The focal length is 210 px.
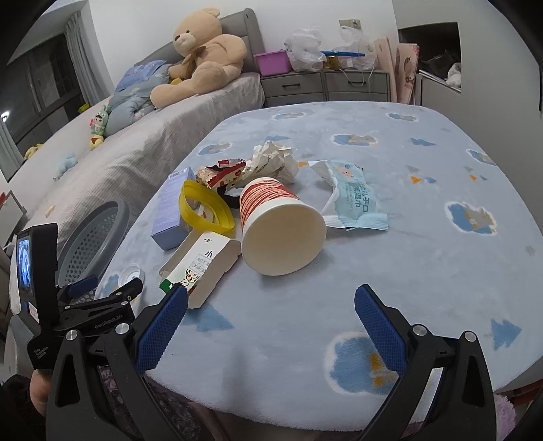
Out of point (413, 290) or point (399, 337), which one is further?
point (413, 290)

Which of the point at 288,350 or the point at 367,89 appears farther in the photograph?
the point at 367,89

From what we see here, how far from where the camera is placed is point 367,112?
429 mm

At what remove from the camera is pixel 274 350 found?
142mm

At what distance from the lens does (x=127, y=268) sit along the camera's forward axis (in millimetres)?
233

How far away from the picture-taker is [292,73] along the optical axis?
1173 mm

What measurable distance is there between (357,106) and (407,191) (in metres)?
0.39

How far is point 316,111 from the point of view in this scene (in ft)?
1.56

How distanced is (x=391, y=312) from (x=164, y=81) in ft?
6.08

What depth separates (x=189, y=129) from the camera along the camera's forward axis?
721 millimetres

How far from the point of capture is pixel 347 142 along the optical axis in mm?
333

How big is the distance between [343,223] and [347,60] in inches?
58.77

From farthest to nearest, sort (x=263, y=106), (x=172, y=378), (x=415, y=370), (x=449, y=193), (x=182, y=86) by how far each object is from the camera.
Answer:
(x=263, y=106) > (x=182, y=86) > (x=449, y=193) > (x=172, y=378) > (x=415, y=370)

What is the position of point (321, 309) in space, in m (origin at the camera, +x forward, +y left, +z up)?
(0.158, -0.041, -0.067)

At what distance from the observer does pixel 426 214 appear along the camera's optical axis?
0.632 ft

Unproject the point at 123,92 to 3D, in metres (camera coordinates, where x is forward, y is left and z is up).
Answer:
(1.125, 1.243, 1.122)

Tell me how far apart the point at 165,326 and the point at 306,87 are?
1577 mm

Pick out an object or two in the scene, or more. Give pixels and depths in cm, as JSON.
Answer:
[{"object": "teddy bear", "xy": [203, 54], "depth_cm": 105.4}, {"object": "snack wrapper", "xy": [220, 176], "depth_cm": 21.8}, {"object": "pink tub", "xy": [271, 63], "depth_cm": 113.8}, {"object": "crumpled paper", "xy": [275, 159], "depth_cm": 23.2}, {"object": "carton", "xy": [200, 268], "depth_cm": 17.9}, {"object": "blue cloud-print blanket", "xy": [407, 258], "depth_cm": 16.7}]
